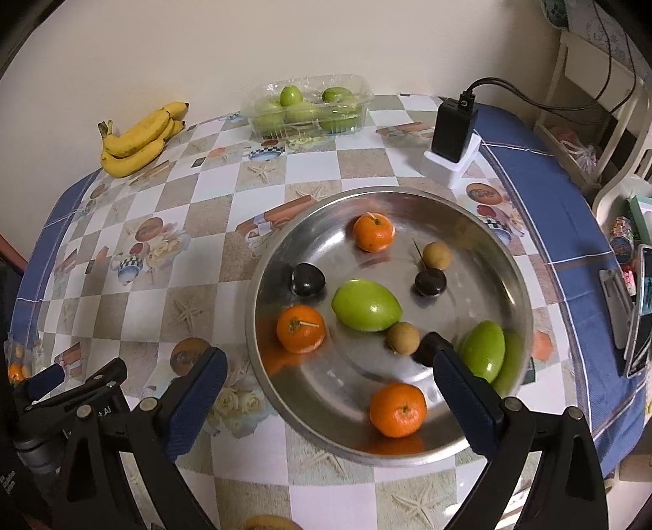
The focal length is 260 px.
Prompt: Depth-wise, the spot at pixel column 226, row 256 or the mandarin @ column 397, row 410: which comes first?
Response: the mandarin @ column 397, row 410

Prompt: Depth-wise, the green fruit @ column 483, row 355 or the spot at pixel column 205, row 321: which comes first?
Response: the green fruit @ column 483, row 355

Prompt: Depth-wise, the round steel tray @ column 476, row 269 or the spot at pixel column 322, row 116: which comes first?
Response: the round steel tray @ column 476, row 269

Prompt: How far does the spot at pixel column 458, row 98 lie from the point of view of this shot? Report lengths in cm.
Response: 41.0 centimetres

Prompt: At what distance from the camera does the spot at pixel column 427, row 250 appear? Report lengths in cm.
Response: 22.2 centimetres

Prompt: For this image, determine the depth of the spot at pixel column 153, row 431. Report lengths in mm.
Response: 49 millimetres

